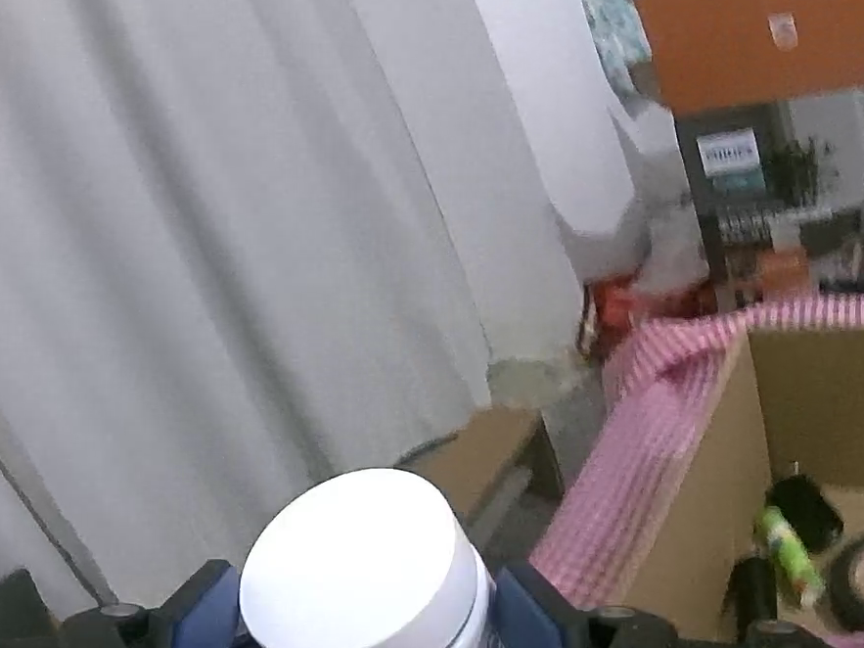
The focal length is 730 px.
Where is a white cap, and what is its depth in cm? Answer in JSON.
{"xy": [362, 578], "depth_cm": 12.0}
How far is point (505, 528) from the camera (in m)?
1.115
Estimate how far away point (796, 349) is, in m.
0.366
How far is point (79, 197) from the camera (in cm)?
106.0
